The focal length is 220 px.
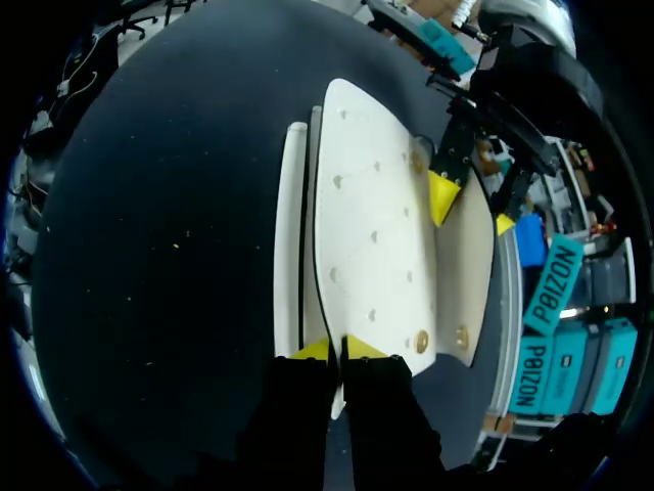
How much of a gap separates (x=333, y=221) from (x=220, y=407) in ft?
0.44

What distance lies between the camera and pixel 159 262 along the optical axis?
93mm

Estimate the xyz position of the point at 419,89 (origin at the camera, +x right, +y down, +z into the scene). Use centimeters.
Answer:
(16.7, -34.2, 33.2)

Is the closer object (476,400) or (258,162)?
(258,162)

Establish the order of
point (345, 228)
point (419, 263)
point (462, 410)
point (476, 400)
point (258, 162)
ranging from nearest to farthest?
point (345, 228), point (258, 162), point (419, 263), point (462, 410), point (476, 400)

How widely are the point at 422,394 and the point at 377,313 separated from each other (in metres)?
0.15

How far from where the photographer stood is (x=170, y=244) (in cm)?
9.8

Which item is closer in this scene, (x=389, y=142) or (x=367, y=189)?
(x=367, y=189)

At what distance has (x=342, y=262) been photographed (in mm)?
113

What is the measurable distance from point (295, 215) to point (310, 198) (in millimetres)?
17

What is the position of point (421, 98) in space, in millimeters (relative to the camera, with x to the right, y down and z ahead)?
(160, -301, 319)

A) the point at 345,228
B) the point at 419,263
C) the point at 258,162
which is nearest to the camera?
the point at 345,228

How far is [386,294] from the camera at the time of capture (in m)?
0.14

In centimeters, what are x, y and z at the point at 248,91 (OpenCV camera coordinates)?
(-7.8, -14.0, 13.6)

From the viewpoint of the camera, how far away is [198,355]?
0.10 meters

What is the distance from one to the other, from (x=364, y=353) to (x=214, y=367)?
0.09 metres

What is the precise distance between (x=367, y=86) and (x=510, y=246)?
76.2 cm

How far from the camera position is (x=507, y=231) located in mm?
647

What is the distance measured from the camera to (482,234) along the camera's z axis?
13.1 centimetres

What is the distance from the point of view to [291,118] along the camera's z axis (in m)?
0.16

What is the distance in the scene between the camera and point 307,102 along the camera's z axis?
6.60 inches

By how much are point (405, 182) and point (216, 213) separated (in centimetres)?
13.7

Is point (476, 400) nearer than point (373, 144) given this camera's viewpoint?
No
